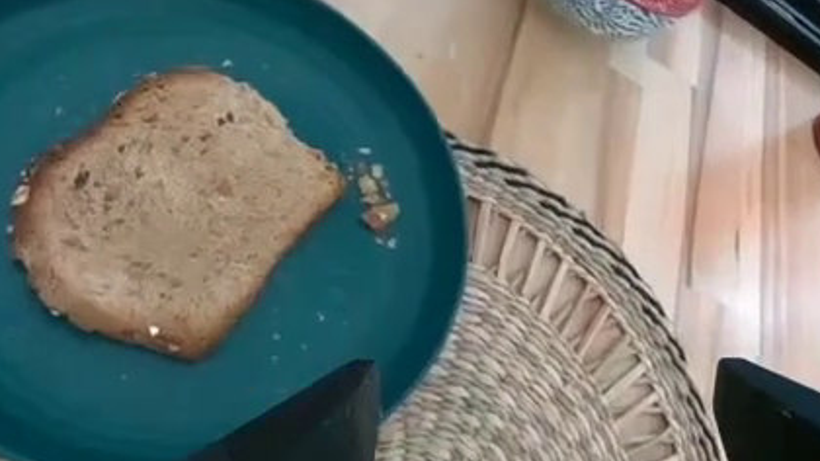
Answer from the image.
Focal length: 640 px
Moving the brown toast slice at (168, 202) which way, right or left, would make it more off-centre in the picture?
left
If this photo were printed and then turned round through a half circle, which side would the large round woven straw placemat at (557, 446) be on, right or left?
left
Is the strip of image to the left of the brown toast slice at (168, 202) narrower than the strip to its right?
yes
